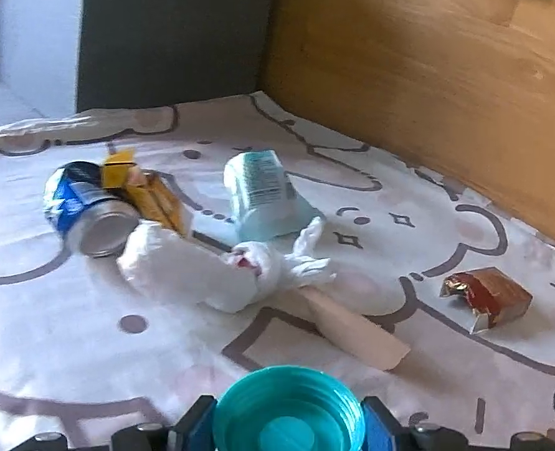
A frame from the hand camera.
Q: Looking at this photo, what's the depth of point (x=196, y=192)?
(A) 291.7 cm (B) 50.1 cm (C) 162.1 cm (D) 90.1 cm
A: (B)
Q: Estimate the distance that separates point (x=106, y=106) and point (x=445, y=316).
(A) 53.5 cm (B) 27.2 cm
A: (A)
Q: Between point (x=106, y=106) and point (x=491, y=419), which is at greater depth?
(A) point (x=491, y=419) (B) point (x=106, y=106)
A: (B)
Q: Order point (x=307, y=45) and point (x=536, y=249) by distance to the camera: which is closest?
(A) point (x=307, y=45) (B) point (x=536, y=249)
A: (B)
Q: When you look at this photo, can you tell me which of the two, point (x=445, y=316) or point (x=95, y=57), is positioned farther away from the camera that took it?
(A) point (x=445, y=316) (B) point (x=95, y=57)
A: (B)
Q: Tell me how far it is between point (x=95, y=57) and point (x=536, y=249).
(A) 22.0 cm (B) 37.3 cm (C) 63.1 cm
A: (C)
